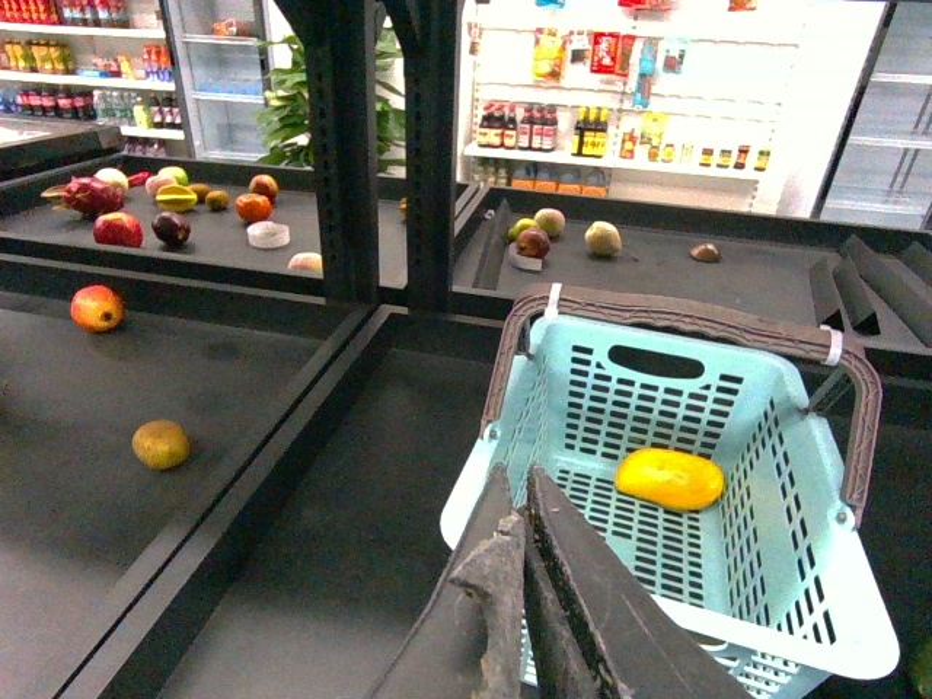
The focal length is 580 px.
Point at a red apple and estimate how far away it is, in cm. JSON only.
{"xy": [96, 306], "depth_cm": 96.1}
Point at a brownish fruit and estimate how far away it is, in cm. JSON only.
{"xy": [160, 443], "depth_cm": 68.4}
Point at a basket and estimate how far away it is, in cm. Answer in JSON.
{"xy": [845, 626], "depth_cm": 36.6}
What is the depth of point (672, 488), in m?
0.644
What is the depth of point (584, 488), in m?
0.685
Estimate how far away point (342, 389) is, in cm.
79.5
